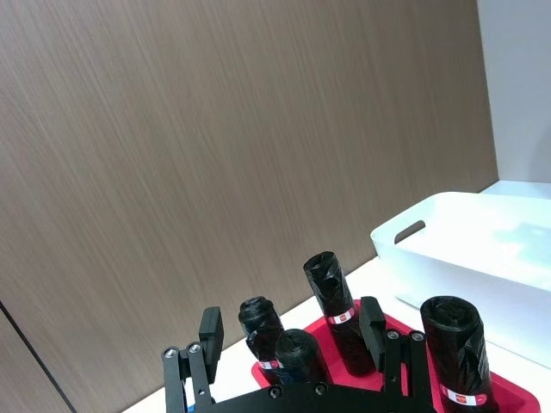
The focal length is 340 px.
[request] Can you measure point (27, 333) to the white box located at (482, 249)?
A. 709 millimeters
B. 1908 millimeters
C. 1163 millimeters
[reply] A. 709 millimeters
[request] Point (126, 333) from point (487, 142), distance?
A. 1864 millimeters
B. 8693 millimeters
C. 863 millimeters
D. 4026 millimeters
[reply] C. 863 millimeters
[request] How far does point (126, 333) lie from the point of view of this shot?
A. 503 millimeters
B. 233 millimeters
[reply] A. 503 millimeters
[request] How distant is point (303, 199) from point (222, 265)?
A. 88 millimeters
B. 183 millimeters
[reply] B. 183 millimeters
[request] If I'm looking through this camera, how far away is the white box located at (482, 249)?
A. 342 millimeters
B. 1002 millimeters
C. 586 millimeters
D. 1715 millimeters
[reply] C. 586 millimeters
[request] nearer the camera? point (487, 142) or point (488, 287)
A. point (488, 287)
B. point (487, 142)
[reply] A. point (488, 287)
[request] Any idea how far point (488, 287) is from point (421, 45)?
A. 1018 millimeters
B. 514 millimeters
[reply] B. 514 millimeters
